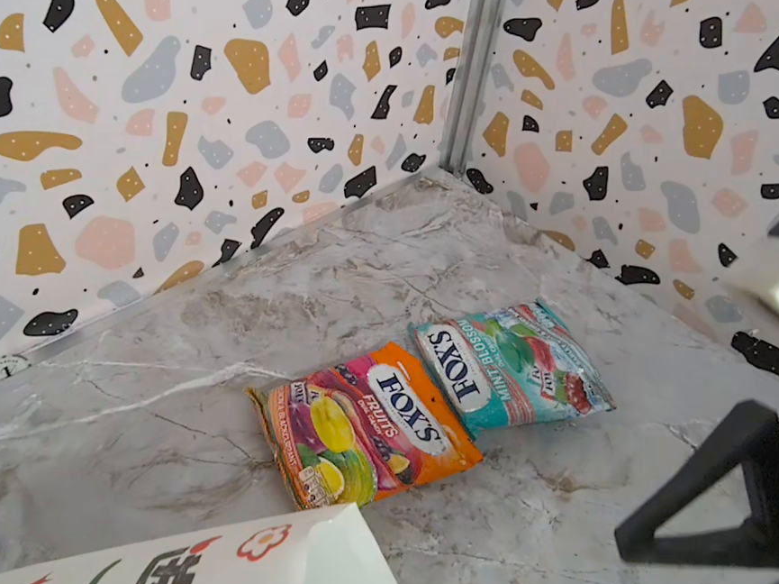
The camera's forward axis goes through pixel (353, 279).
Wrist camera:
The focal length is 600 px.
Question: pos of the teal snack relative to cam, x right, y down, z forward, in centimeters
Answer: (14.9, 4.7, 52.9)

